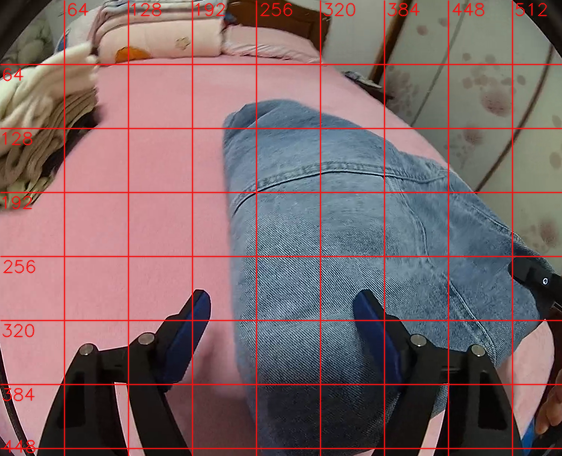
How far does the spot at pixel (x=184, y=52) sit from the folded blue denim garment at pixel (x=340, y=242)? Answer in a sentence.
The distance is about 1137 mm.
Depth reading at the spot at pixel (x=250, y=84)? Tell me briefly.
Roughly 584 mm.
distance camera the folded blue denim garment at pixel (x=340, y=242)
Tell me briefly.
Somewhere near 127 mm.
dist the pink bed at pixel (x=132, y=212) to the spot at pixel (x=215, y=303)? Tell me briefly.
133 mm
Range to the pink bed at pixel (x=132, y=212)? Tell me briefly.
203 mm or so.
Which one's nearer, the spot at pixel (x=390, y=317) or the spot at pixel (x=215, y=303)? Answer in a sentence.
The spot at pixel (x=390, y=317) is the nearer one.
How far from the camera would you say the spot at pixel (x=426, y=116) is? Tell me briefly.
Roughly 1256 mm from the viewpoint.
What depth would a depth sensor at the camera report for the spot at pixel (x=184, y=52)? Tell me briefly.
Roughly 758 mm from the viewpoint.
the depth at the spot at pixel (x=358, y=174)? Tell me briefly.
Maybe 159 mm.
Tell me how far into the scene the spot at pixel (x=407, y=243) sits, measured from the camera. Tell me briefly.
Roughly 141 mm from the viewpoint.
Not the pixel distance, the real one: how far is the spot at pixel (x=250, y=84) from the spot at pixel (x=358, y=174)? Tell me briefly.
approx 592 mm
